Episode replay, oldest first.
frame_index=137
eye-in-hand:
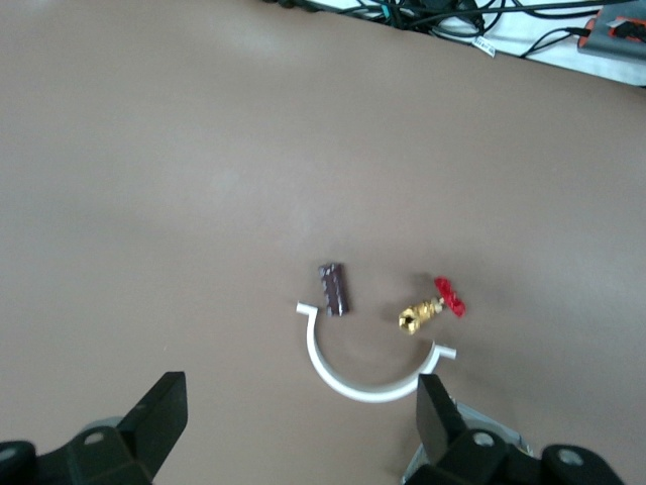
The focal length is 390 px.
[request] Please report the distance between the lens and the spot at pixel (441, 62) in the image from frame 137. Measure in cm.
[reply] 47.2 cm
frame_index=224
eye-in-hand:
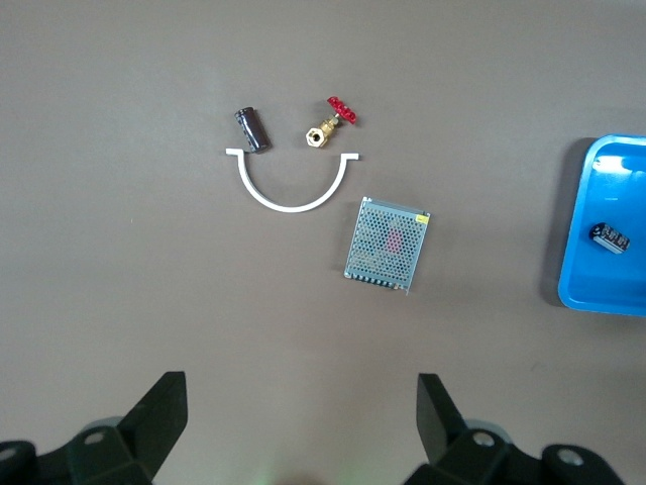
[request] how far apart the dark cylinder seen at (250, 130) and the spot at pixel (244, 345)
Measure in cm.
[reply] 35.2 cm
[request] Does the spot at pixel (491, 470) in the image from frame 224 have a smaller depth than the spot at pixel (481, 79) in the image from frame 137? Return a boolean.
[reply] true
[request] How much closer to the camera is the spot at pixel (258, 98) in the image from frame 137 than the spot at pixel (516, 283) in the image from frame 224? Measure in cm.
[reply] 12.9 cm
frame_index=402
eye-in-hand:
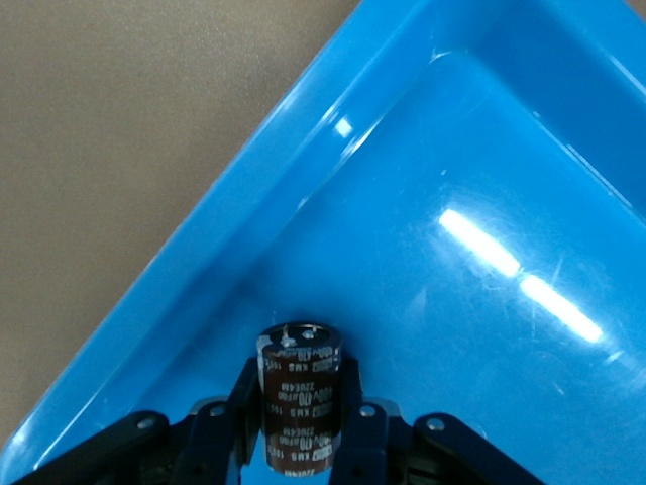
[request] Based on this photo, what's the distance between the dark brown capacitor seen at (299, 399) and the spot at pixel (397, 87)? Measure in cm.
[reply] 10.8 cm
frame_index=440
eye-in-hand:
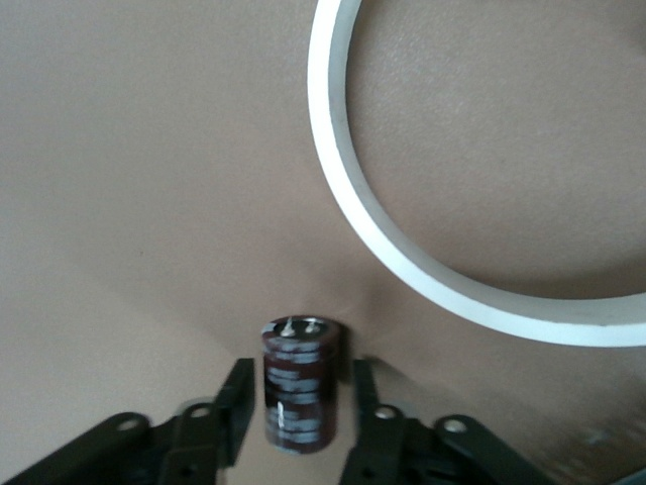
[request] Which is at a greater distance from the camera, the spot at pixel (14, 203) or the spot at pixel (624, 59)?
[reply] the spot at pixel (14, 203)
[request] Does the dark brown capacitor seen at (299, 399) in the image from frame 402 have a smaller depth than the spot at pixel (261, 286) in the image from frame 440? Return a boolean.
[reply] true
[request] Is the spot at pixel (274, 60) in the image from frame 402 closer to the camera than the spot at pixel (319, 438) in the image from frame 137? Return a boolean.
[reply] true
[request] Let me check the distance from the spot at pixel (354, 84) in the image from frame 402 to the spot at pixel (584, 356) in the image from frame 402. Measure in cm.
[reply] 13.3 cm
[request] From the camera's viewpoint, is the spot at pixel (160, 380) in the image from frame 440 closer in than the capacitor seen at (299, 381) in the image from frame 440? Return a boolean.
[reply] false
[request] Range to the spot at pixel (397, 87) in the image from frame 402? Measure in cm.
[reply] 13.0 cm
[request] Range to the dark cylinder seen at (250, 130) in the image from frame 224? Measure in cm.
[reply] 57.1 cm
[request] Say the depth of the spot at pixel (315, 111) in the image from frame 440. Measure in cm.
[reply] 13.1 cm
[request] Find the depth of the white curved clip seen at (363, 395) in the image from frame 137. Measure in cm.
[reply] 47.7 cm
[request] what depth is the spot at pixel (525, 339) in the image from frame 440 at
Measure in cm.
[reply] 14.2 cm
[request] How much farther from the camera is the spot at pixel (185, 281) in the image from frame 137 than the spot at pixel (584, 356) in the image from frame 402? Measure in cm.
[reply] 37.0 cm
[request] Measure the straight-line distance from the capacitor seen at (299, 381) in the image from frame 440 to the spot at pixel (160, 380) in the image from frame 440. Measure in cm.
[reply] 9.8 cm
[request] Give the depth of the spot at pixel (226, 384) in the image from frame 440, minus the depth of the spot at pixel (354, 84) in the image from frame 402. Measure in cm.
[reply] 3.0 cm
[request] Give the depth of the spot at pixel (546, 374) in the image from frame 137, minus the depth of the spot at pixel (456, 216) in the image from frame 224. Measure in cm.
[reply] -14.0 cm
